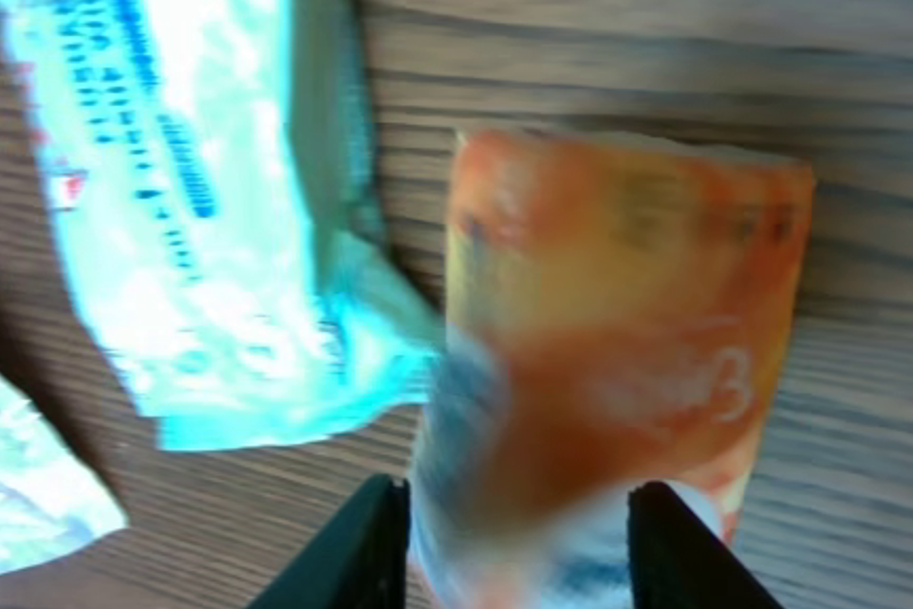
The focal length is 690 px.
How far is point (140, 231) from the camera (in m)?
0.124
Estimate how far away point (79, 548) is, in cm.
20.1
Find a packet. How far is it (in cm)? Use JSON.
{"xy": [182, 32], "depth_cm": 11.4}
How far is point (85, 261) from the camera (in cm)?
12.6
